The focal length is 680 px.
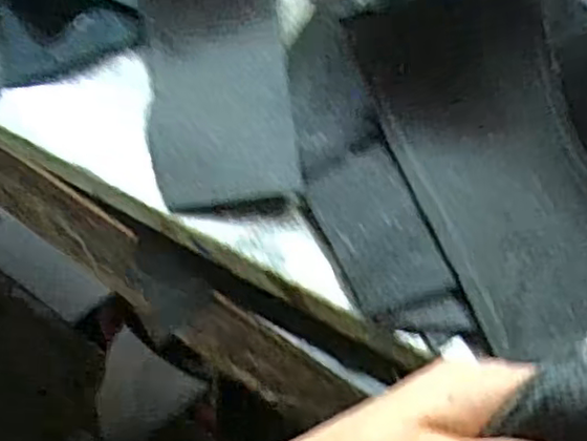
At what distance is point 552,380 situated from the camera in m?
0.191

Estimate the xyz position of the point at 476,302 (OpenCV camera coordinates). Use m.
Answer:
(0.085, 0.039, 0.329)

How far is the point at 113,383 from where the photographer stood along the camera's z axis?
795 millimetres

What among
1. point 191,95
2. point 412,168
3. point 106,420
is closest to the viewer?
point 412,168

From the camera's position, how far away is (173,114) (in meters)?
0.397

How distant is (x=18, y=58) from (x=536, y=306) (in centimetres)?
34.9

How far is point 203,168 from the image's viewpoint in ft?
1.227

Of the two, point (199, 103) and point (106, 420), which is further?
point (106, 420)

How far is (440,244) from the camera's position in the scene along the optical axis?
0.343 meters

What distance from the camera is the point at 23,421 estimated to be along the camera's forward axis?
1.184 metres

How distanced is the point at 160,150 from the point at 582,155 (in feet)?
0.738

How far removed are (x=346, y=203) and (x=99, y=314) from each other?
1.662ft

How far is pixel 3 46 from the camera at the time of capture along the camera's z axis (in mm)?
446

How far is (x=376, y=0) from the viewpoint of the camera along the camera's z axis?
371 mm

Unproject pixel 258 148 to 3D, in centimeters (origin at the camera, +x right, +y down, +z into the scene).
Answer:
(-2.0, -4.0, 38.3)

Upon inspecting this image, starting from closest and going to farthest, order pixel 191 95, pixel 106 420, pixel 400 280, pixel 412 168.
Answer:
pixel 400 280 < pixel 412 168 < pixel 191 95 < pixel 106 420

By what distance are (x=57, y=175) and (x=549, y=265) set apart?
26.9 centimetres

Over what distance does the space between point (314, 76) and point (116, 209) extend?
0.460ft

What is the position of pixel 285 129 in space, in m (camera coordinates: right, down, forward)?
(-0.005, -0.051, 0.389)

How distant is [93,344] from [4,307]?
1.502 ft

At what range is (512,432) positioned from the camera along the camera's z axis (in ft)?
0.608

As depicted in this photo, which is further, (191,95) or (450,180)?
(191,95)
